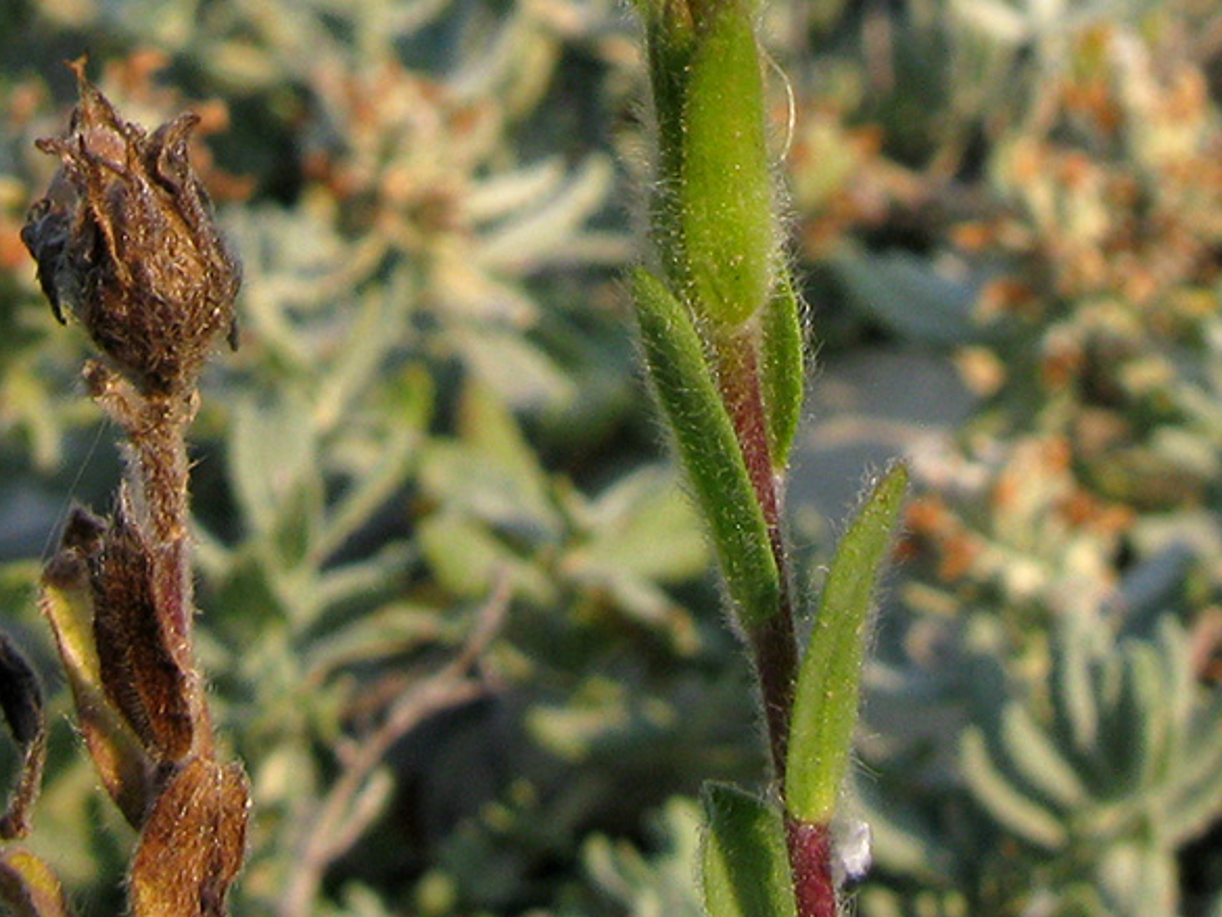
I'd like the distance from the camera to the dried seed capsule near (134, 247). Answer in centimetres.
9.9

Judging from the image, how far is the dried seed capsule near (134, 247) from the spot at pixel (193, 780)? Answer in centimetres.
1.9

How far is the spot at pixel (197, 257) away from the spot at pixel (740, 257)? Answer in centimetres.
1.9

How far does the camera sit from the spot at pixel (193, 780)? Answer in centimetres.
10.4

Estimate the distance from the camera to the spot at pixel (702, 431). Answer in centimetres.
10.4

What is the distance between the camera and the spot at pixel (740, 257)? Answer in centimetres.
10.6

